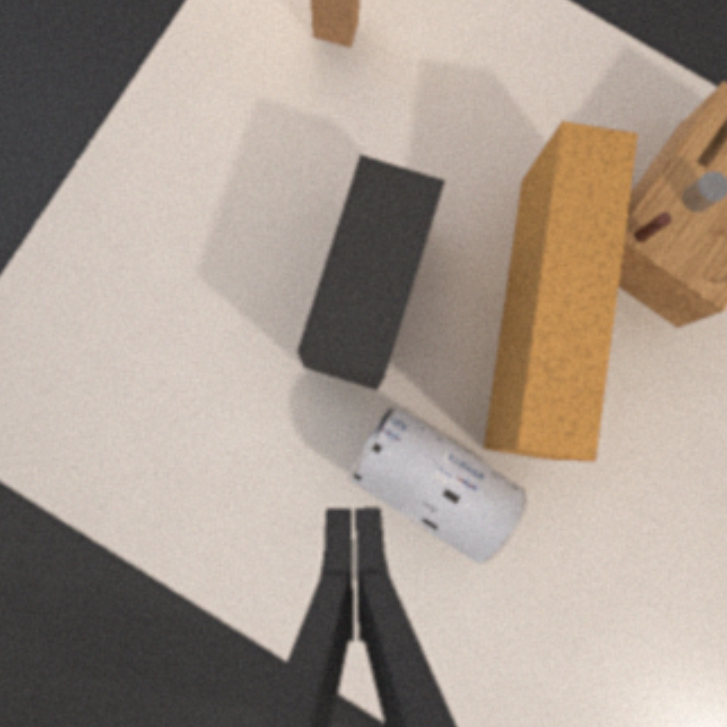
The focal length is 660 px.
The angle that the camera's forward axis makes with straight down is 8°.
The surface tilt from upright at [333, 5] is 0°.
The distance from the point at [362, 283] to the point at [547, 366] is 13.5 cm.
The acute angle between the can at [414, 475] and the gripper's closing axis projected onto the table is 34°.
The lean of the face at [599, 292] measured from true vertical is 90°.
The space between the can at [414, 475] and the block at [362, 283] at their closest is 1.7 cm.
